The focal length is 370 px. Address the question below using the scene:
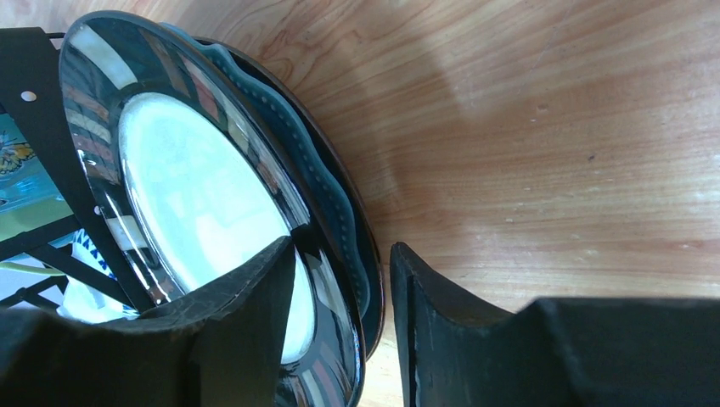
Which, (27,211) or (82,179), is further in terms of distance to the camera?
(27,211)

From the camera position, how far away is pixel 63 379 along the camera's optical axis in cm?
3.9

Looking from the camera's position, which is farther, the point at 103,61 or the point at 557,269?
the point at 103,61

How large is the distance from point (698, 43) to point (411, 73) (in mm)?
82

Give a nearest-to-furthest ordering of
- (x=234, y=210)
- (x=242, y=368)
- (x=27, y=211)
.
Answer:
(x=242, y=368)
(x=234, y=210)
(x=27, y=211)

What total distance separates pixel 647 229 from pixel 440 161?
72mm

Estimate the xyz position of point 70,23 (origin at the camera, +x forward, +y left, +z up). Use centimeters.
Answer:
(29.5, 23.4, 14.6)

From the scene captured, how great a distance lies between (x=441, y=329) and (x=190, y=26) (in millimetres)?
219

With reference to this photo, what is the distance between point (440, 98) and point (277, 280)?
0.088 meters

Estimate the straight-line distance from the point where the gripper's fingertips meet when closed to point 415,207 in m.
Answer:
0.039

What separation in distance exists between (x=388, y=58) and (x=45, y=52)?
296 mm

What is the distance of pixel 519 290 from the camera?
0.151 metres

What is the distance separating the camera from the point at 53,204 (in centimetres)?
31.4

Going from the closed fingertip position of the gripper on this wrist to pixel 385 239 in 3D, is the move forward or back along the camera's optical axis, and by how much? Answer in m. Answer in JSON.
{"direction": "forward", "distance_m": 0.035}

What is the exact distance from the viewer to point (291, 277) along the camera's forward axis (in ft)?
0.467

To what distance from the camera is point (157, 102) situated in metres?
0.163

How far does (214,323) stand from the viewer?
0.228 feet

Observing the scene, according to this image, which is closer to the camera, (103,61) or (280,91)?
(280,91)

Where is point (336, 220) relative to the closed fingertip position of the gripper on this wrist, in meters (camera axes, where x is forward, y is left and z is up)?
(-0.008, 0.002, 0.011)

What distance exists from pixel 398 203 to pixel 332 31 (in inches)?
3.16

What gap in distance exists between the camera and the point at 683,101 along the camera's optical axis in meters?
0.097

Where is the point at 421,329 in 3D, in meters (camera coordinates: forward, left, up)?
(0.080, -0.014, -0.028)

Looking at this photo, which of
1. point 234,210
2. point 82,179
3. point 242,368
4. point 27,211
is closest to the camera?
point 242,368

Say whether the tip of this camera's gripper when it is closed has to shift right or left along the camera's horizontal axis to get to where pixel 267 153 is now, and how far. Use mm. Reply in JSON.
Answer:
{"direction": "left", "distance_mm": 22}

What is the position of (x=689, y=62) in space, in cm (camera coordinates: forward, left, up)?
(9.4, -8.6, 3.6)

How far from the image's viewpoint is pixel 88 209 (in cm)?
26.3

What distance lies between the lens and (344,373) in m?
0.144
